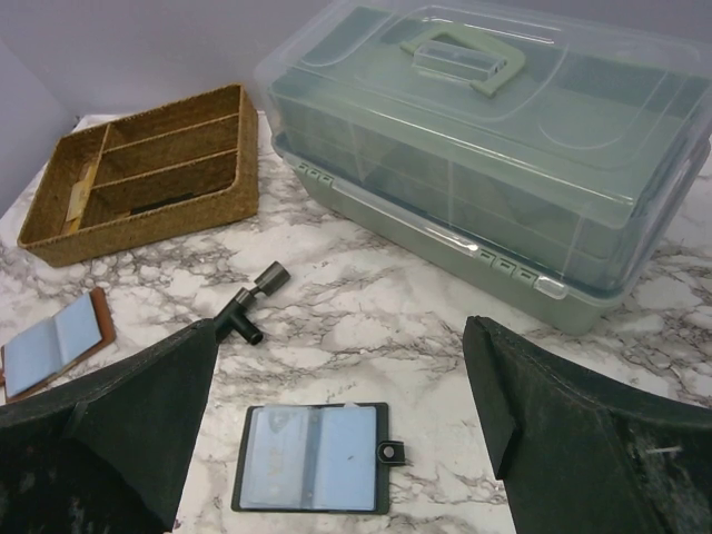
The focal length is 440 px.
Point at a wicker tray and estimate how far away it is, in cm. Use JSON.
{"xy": [169, 171], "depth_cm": 65.1}
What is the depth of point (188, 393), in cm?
12.4
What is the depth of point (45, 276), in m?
0.674
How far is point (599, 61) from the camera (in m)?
0.349
